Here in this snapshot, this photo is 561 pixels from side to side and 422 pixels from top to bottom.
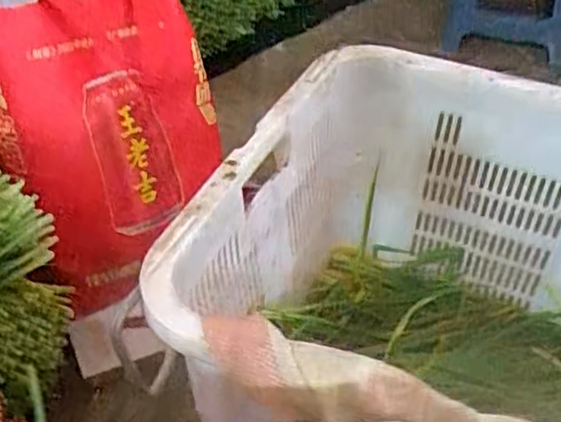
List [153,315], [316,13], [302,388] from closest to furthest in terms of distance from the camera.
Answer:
[302,388] → [153,315] → [316,13]

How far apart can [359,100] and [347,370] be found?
0.444 meters

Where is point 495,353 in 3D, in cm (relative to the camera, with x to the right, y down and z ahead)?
(25.3, 16.7, 76.6)

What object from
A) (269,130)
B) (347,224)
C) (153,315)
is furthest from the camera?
(347,224)

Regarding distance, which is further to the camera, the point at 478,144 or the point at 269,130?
the point at 478,144

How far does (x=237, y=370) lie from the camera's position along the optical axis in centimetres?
43.9

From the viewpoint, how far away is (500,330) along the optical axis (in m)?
0.802

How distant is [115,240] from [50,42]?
260 millimetres

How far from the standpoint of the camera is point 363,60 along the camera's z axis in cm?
75.9

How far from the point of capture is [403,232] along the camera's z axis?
2.940 ft

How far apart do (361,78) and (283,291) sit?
0.269 m

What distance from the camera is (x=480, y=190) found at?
81.5 centimetres

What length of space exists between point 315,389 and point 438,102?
1.507ft

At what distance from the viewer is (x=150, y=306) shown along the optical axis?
474 mm

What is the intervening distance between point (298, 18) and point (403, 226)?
38.01 inches

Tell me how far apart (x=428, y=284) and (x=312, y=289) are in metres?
0.187

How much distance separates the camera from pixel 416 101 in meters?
0.777

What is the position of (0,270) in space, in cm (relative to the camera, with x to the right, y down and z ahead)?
(-27.1, 5.8, 62.8)

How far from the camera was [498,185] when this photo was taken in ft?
2.597

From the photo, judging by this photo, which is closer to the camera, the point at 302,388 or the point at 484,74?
the point at 302,388

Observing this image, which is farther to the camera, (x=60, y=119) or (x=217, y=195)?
(x=60, y=119)

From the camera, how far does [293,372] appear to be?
0.417m

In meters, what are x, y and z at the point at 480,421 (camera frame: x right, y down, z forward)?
(0.120, 0.127, 0.391)
